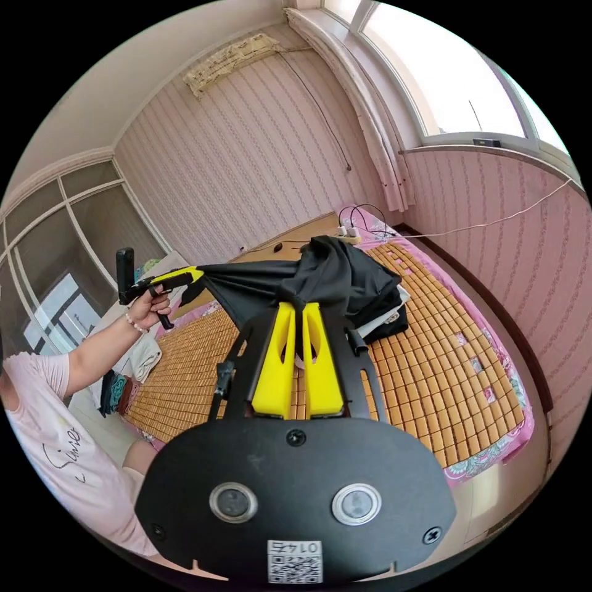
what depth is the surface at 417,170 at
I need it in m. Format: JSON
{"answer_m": 1.07}
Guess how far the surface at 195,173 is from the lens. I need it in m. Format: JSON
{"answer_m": 1.44}
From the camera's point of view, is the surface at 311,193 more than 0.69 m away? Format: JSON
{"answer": true}
